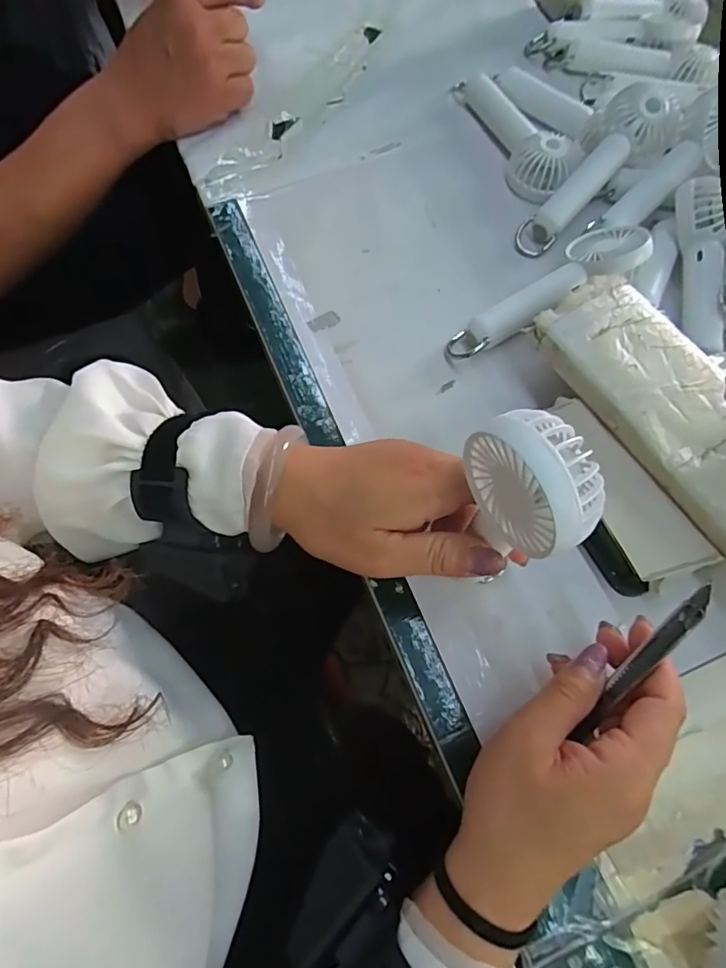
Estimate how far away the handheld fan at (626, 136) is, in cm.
42.3
